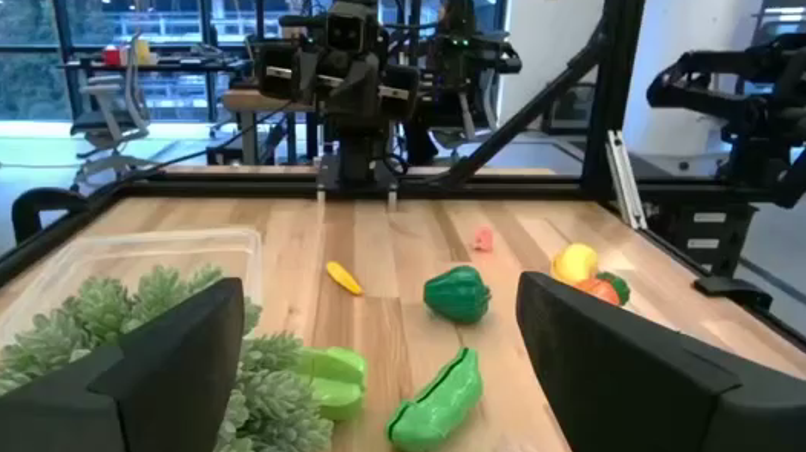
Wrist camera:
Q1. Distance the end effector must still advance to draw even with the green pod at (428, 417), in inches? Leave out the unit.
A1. 5.5

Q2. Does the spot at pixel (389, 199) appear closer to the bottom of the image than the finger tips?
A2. no

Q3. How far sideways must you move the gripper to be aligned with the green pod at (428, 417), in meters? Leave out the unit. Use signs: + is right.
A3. 0.046

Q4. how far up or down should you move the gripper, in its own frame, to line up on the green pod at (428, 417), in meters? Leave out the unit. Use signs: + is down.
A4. 0.163

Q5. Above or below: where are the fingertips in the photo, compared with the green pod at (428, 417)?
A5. above

